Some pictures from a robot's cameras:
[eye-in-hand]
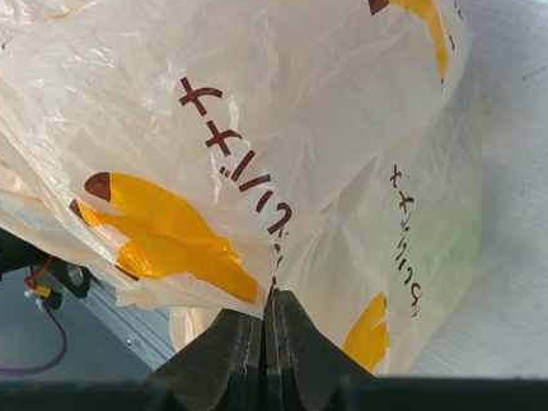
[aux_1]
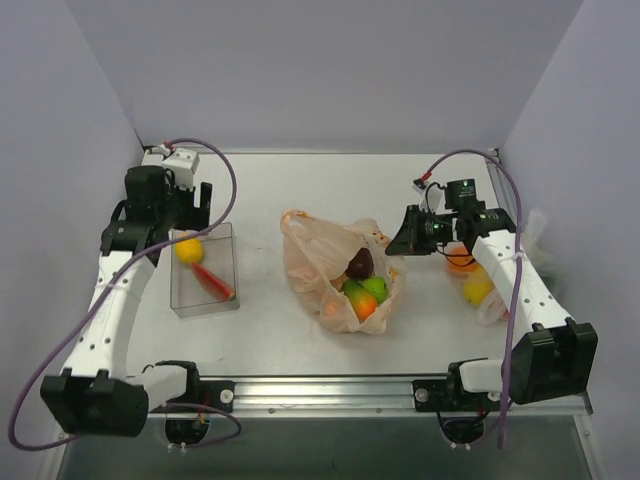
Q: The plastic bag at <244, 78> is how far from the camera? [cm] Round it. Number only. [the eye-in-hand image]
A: 13
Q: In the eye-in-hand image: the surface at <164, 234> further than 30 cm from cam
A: no
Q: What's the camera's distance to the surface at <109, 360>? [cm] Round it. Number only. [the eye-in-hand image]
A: 58
